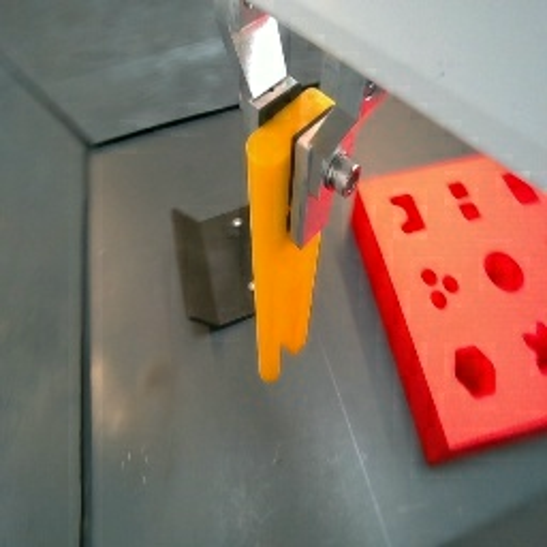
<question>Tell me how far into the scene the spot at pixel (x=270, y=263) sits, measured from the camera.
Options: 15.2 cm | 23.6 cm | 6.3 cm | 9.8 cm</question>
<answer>15.2 cm</answer>
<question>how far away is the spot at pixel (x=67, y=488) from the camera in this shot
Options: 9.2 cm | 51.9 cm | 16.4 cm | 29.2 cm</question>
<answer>29.2 cm</answer>
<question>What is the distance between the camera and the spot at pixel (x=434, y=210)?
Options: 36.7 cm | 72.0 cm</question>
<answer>36.7 cm</answer>
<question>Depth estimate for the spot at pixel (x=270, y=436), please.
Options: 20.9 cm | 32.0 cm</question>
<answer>32.0 cm</answer>
